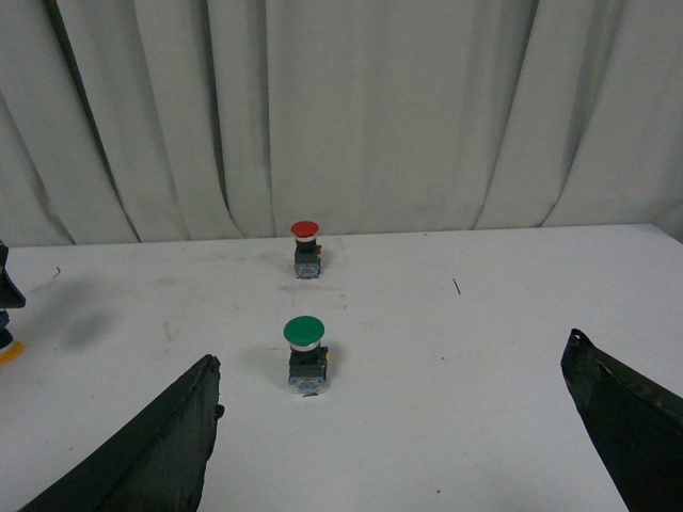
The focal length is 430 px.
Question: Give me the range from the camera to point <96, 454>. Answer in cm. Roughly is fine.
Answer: 7 centimetres

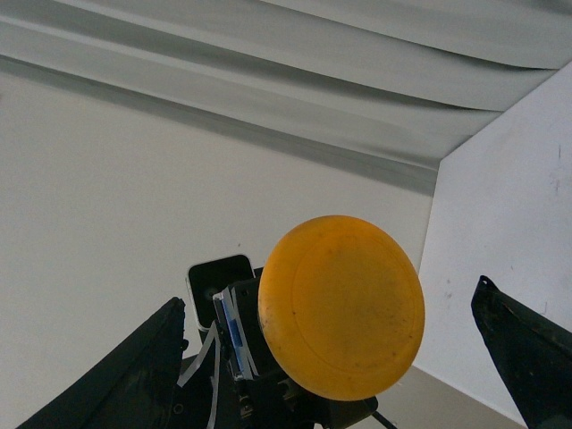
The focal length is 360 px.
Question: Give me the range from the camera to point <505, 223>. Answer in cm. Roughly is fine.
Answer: 54 centimetres

